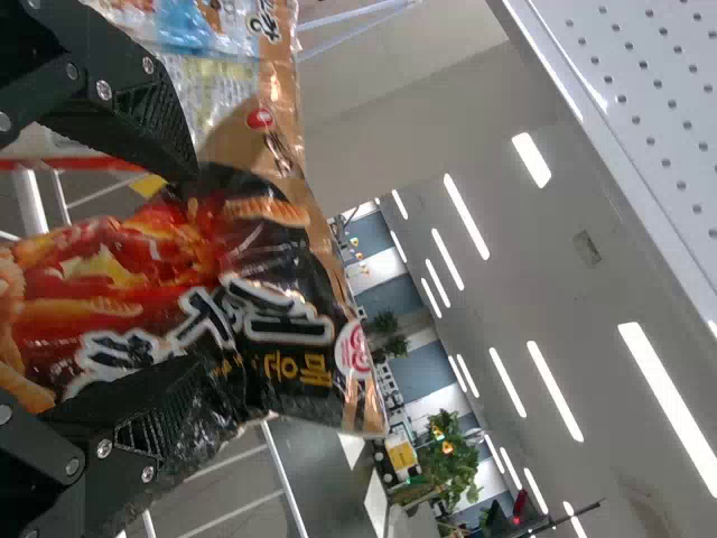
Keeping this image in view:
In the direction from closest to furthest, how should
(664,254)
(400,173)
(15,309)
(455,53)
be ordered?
(15,309) → (664,254) → (455,53) → (400,173)

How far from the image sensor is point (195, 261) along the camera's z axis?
0.184 meters

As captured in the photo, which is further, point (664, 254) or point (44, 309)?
point (664, 254)

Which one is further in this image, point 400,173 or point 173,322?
point 400,173

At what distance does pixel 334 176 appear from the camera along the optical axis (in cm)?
177.4

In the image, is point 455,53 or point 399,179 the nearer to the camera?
point 455,53

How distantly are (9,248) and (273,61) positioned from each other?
174 mm

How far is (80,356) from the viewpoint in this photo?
0.541 feet

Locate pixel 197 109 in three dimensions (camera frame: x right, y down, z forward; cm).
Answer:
(-9.6, -9.1, 25.4)

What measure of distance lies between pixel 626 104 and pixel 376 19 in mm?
1184

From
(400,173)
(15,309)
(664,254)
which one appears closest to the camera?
(15,309)

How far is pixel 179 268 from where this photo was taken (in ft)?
0.603

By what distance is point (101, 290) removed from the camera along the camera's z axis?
6.90 inches

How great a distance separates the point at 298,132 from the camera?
0.289 metres

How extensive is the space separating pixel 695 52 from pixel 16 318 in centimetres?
39.0

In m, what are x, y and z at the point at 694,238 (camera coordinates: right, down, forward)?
(0.187, -0.016, 0.247)

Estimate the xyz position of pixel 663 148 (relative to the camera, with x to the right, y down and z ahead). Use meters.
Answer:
(0.180, -0.071, 0.262)

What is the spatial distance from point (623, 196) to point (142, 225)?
0.847 feet

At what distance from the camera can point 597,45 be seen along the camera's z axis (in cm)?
28.2

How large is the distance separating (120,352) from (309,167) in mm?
1522

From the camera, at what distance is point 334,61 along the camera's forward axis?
1.458 m

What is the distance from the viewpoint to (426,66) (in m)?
1.414

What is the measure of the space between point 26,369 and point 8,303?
0.028m
